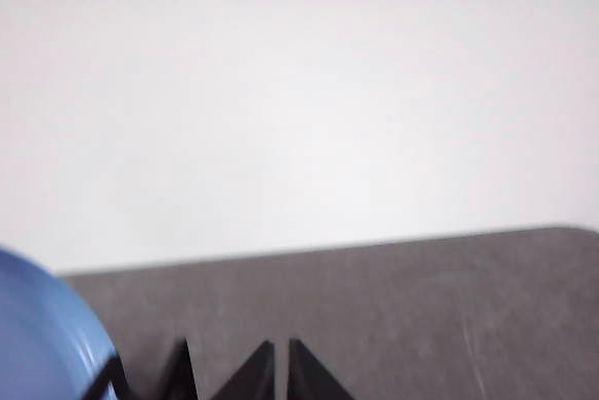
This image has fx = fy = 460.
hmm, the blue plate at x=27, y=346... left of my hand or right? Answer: Left
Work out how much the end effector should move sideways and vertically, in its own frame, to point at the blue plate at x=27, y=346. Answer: 18.9 cm to the left; 12.4 cm down
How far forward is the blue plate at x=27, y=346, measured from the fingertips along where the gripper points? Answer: ~19.2 cm
